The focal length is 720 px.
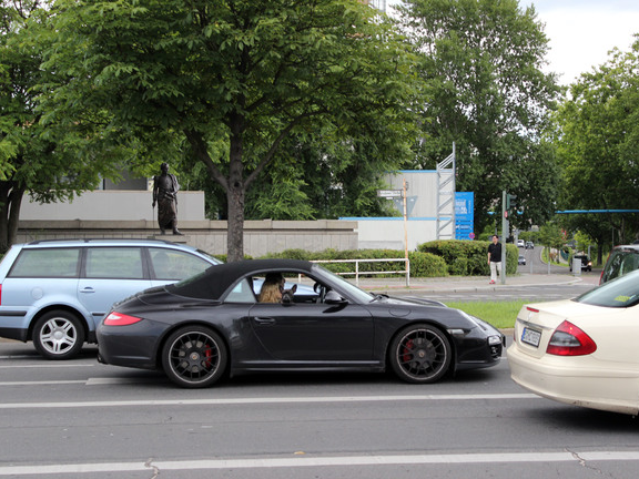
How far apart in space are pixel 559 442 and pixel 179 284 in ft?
14.9

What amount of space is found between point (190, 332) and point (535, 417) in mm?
3603

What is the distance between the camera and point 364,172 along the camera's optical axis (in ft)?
141

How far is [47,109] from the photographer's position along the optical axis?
1541 cm

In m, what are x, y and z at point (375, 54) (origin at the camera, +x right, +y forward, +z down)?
(1.12, 14.42, -3.71)

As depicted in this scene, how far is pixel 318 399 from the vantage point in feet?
23.8

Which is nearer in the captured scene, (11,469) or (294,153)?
(11,469)

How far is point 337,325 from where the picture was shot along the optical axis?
7.73m

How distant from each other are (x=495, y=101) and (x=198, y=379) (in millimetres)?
43860

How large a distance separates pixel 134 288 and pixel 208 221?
19573 millimetres

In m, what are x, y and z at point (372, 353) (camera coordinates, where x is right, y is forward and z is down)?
(0.57, 7.73, 1.22)

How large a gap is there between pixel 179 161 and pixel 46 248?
27.5ft

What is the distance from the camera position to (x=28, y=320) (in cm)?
999

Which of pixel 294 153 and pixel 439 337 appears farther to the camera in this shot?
pixel 294 153

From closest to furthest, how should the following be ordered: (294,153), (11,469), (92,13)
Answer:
(11,469) → (92,13) → (294,153)

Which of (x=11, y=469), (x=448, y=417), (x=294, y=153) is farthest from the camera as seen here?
(x=294, y=153)

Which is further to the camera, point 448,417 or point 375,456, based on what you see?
point 448,417

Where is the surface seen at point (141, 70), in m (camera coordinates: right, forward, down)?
(-3.21, 13.00, -3.05)

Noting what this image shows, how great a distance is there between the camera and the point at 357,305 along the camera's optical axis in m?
7.88

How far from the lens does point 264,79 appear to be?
14820 mm

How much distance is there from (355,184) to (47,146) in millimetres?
21028

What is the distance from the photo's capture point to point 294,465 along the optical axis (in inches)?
201

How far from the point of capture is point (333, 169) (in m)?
42.0
